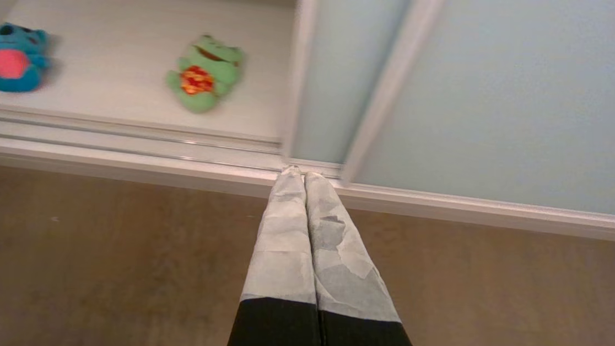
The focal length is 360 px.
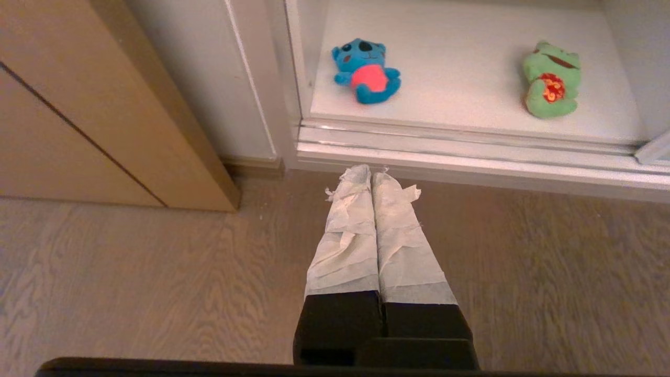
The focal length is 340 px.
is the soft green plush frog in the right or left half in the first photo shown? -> Left
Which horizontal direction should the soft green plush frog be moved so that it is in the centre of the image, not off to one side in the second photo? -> Left
